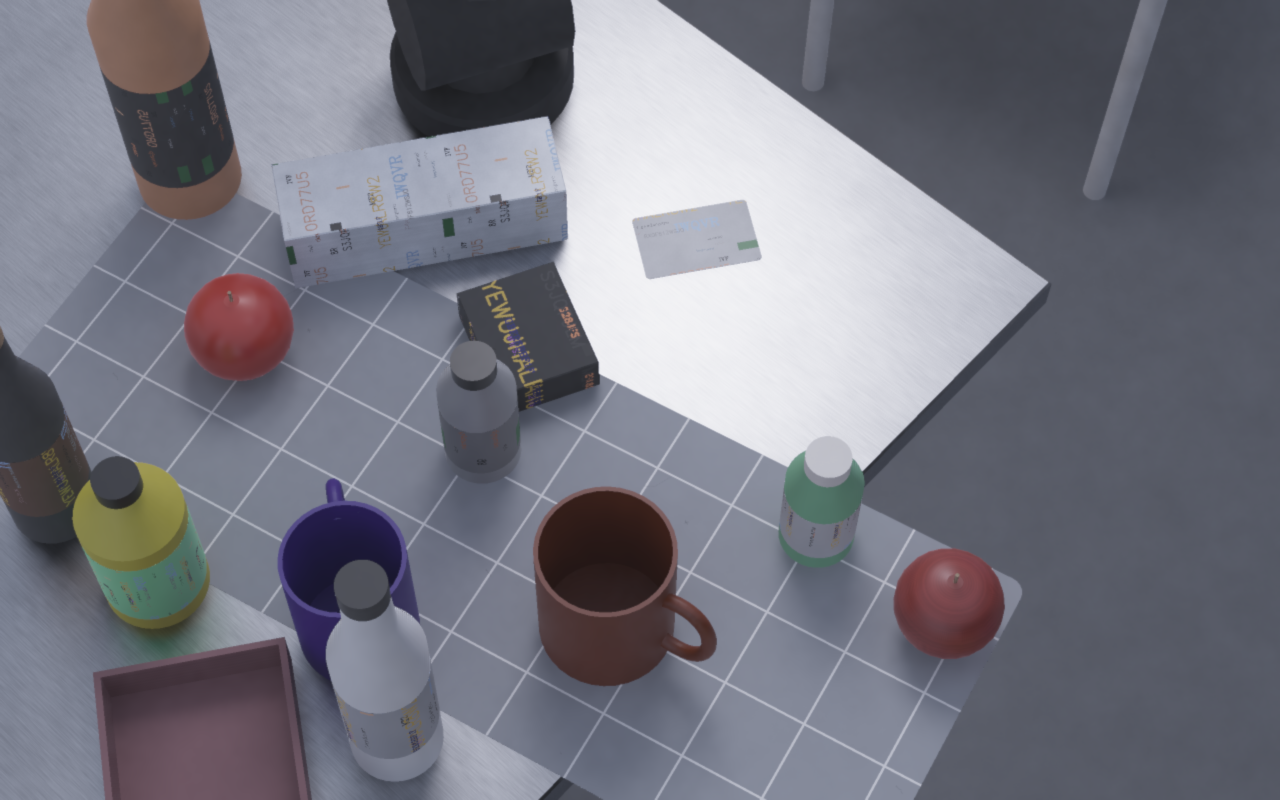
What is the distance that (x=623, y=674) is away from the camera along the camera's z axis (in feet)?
4.818

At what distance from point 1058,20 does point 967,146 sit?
9.47 inches

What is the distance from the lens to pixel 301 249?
5.219ft

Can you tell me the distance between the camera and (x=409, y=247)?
161.7 cm

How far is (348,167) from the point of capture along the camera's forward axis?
1.608 metres

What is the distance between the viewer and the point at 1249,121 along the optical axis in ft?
9.422

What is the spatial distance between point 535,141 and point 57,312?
361mm

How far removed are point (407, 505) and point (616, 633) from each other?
211 millimetres

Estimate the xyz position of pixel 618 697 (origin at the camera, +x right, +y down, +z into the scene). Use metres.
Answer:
(-0.014, 0.193, 1.478)

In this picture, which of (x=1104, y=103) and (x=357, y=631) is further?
(x=1104, y=103)

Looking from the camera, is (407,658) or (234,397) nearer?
(407,658)

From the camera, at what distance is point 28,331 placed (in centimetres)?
161.3

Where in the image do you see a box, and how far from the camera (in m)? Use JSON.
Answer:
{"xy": [532, 333], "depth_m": 1.577}

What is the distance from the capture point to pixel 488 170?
5.273 ft

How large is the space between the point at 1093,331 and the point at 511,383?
1377 millimetres

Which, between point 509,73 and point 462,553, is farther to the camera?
point 509,73

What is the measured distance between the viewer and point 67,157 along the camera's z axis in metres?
1.688

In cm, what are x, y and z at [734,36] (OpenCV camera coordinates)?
(12.2, -46.8, 293.4)
